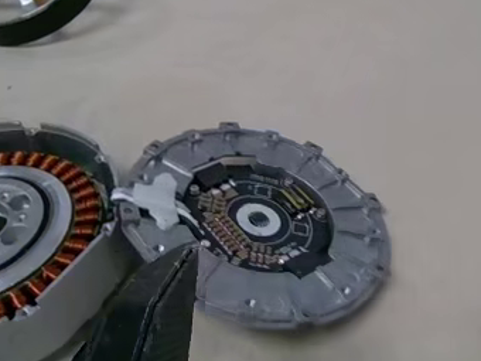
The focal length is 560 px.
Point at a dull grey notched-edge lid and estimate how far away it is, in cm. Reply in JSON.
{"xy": [275, 296], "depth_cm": 14.6}
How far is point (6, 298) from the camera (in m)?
0.146
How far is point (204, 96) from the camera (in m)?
0.239
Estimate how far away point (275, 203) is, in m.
0.178
